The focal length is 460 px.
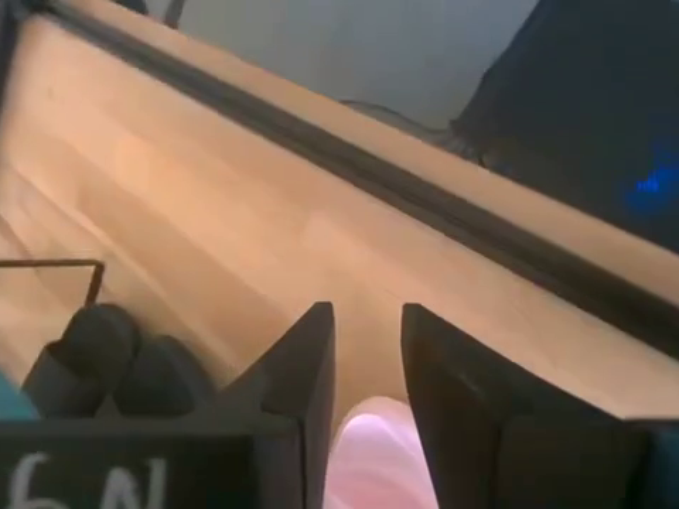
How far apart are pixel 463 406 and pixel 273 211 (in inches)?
10.33

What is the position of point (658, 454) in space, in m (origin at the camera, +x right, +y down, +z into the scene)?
(0.024, 0.015, 0.034)

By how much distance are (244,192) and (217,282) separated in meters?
0.072

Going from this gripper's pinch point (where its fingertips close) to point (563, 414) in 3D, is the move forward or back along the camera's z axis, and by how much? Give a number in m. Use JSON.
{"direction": "back", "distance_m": 0.050}

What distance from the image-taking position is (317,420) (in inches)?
3.00

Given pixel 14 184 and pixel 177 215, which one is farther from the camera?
pixel 14 184

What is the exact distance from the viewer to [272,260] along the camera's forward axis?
1.049 feet

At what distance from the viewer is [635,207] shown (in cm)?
24.2

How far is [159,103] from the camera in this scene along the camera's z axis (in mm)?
380

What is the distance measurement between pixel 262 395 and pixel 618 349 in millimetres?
205

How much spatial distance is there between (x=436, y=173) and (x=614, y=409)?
146mm

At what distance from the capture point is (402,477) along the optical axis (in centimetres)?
27.0

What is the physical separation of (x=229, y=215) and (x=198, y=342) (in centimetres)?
10.5

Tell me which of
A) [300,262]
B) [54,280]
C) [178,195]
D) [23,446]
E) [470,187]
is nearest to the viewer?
[23,446]

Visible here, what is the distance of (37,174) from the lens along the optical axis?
0.480 metres

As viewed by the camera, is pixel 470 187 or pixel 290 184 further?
pixel 290 184

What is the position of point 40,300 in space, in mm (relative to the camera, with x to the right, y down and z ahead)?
(-319, 49, 478)

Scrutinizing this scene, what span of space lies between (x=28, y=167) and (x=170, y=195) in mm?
235

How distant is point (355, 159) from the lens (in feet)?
0.920

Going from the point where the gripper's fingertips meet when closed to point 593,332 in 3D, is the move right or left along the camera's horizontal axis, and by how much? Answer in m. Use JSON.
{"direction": "right", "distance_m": 0.112}

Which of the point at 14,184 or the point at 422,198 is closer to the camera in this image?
the point at 422,198

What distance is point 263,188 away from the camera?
32.3 cm

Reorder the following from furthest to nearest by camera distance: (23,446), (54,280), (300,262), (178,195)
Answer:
(54,280) > (178,195) > (300,262) > (23,446)

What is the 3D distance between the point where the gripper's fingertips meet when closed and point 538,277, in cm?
14.7

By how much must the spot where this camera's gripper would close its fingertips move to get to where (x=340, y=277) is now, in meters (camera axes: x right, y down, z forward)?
(-0.008, -0.004, 0.182)

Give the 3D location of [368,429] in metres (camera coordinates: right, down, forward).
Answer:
(0.017, 0.106, 0.279)

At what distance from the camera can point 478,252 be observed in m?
0.243
